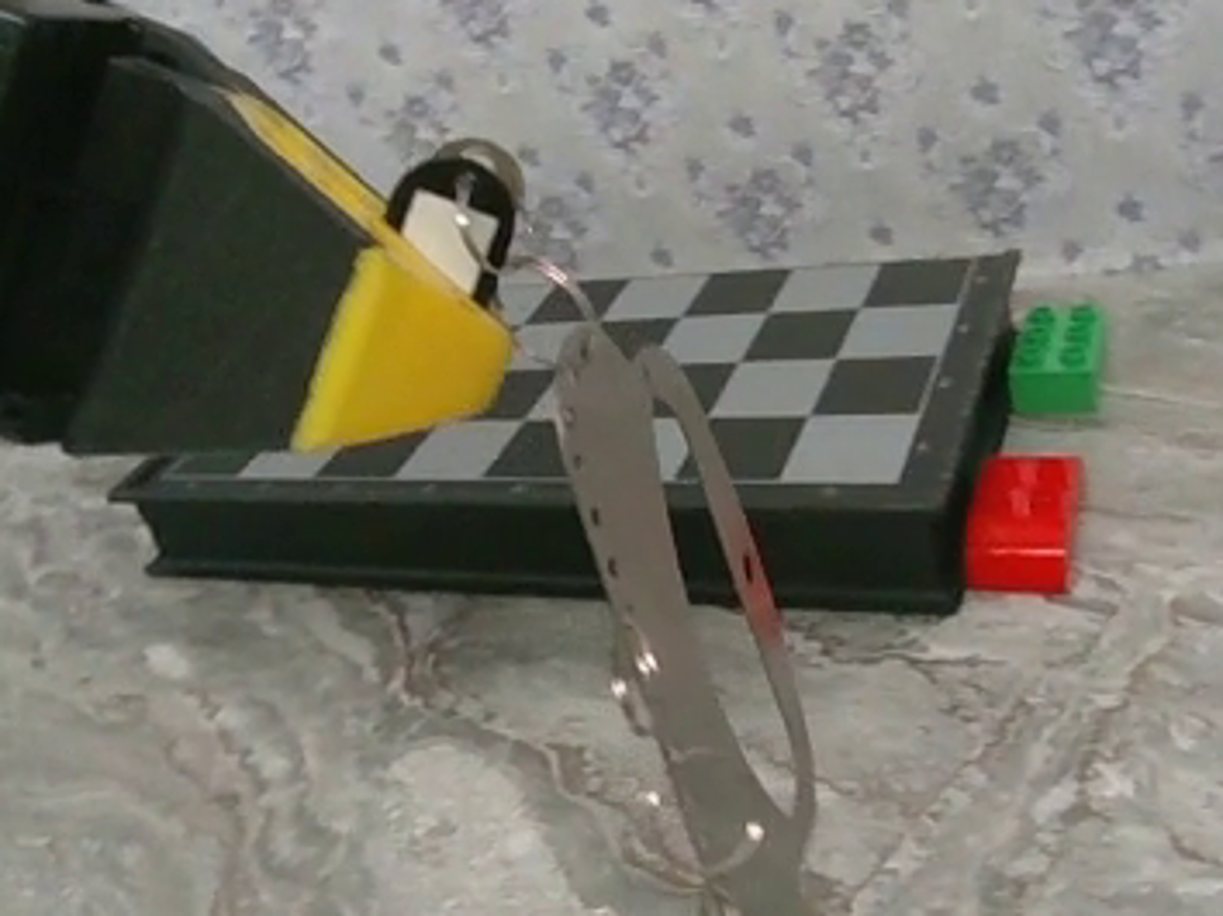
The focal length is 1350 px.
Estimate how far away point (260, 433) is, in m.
0.210
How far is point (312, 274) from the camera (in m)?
0.205
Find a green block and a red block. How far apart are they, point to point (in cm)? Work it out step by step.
Green block: at (1062, 337), depth ≈ 53.3 cm
Red block: at (1024, 516), depth ≈ 44.4 cm
Difference across the image ≈ 7.5 cm
Depth difference = 53.3 - 44.4 = 8.9 cm
Total distance = √(difference across the image² + depth difference²) = √(7.5² + 8.9²) = 11.6 cm
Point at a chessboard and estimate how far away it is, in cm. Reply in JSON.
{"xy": [855, 395], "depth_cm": 49.3}
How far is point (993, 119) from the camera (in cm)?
62.1
